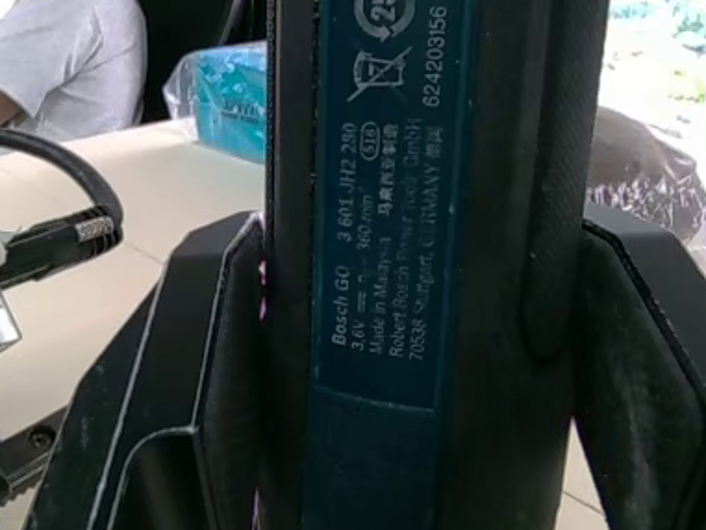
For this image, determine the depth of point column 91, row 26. About 89.0cm.
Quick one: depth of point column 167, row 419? About 6.1cm.
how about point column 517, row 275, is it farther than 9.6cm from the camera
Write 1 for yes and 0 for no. 0
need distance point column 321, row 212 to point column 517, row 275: About 2.1cm.
